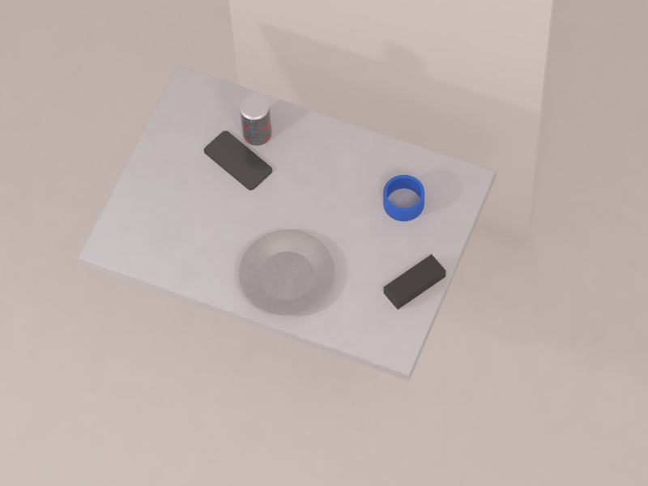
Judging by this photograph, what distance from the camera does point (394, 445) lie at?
5.515 meters

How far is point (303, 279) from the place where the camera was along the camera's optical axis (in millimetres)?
4780

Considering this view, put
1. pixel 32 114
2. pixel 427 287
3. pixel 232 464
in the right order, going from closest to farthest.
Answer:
pixel 427 287 → pixel 232 464 → pixel 32 114

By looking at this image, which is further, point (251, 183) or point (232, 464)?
point (232, 464)

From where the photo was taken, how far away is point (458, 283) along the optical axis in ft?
18.775

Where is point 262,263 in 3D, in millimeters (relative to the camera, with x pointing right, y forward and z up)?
(-134, 4800, -45)

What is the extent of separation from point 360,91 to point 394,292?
863 mm

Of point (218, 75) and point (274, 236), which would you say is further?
point (218, 75)

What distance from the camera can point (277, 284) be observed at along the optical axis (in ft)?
15.669

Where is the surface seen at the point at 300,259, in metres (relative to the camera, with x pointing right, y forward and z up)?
(-0.051, 4.803, -0.036)

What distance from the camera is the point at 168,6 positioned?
615.6 centimetres

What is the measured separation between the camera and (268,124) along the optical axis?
4892 mm

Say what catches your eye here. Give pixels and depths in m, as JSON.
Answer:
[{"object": "phone", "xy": [238, 160], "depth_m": 4.920}]

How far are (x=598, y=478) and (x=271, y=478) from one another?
815 mm

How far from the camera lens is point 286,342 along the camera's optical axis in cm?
565.9

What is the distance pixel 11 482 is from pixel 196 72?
119.6 centimetres

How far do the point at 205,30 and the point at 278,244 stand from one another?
1449 mm

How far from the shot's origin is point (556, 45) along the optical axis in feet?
19.873
